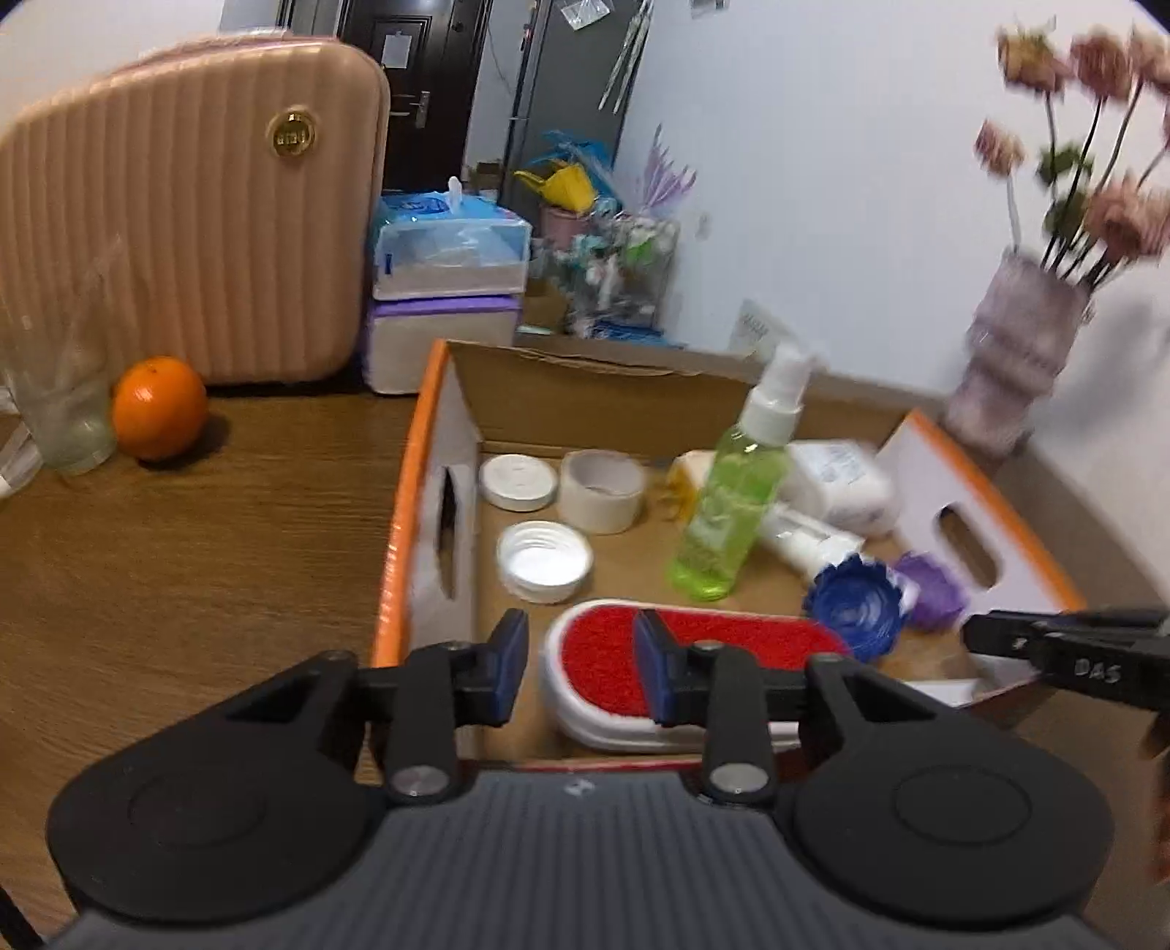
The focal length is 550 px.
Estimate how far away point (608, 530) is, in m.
0.281
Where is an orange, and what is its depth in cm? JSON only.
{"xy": [160, 397], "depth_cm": 23.7}
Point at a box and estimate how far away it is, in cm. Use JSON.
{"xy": [400, 331], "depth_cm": 33.0}
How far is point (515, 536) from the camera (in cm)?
24.7
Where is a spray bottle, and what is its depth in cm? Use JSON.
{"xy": [749, 466], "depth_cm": 21.6}
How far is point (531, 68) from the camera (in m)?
2.103
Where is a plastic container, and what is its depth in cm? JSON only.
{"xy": [440, 245], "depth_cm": 31.7}
